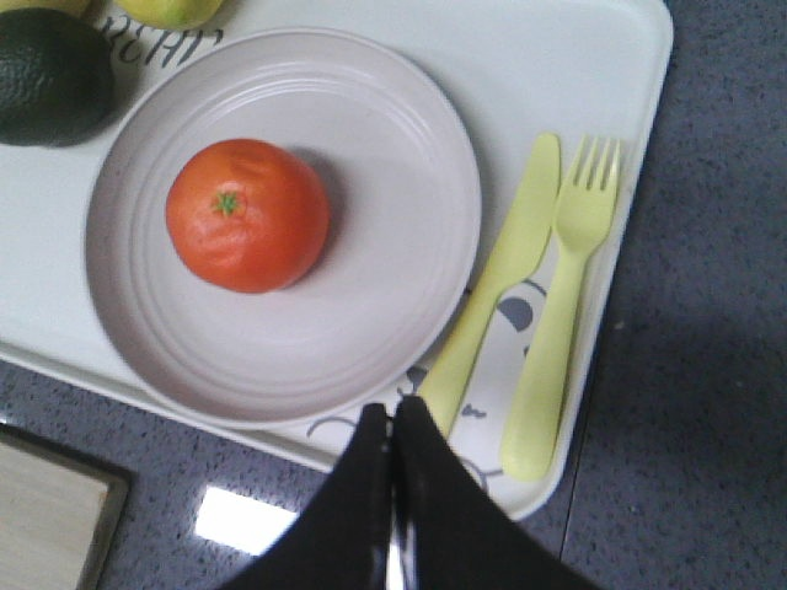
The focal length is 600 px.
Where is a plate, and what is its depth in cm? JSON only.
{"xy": [288, 355], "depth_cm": 30.0}
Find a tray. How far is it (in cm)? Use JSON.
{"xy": [572, 68], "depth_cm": 30.2}
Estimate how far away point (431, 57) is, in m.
0.320
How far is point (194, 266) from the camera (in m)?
0.268
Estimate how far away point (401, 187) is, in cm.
30.7
